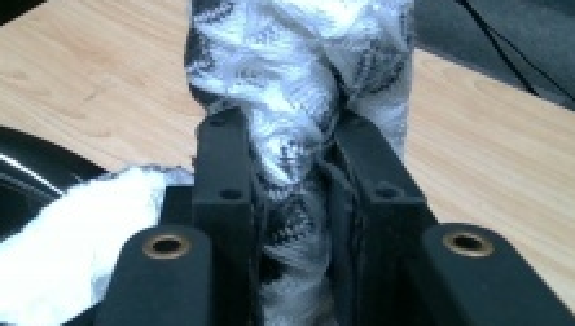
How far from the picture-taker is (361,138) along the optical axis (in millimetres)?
89

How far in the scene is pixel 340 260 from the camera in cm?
8.7

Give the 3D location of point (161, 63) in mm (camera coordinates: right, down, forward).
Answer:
(-114, -90, 498)

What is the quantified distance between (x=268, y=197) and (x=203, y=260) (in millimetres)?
24

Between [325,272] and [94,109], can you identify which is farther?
[94,109]

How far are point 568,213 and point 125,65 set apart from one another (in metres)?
0.368

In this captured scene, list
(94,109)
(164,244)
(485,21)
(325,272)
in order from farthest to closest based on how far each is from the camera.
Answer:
(485,21) → (94,109) → (325,272) → (164,244)

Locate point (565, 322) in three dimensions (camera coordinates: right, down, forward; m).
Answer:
(0.027, 0.016, 0.060)

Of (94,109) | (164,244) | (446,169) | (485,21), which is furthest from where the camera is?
(485,21)

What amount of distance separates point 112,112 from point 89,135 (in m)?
0.030

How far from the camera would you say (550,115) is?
1.513ft

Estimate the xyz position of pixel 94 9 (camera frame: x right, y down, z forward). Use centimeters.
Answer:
(-19.9, -15.9, 55.4)

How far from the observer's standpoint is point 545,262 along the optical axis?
375 mm

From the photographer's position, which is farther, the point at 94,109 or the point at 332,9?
the point at 94,109

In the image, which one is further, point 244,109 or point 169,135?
point 169,135

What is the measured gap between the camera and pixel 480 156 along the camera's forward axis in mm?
432

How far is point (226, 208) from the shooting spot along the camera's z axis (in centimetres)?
7.4

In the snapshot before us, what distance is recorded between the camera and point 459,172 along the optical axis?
1.382 ft

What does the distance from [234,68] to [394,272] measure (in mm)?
38

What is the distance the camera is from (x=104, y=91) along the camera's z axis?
473mm

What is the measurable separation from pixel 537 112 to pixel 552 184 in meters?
0.074

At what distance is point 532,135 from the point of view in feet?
1.462

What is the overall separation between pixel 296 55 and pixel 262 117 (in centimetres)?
1.1
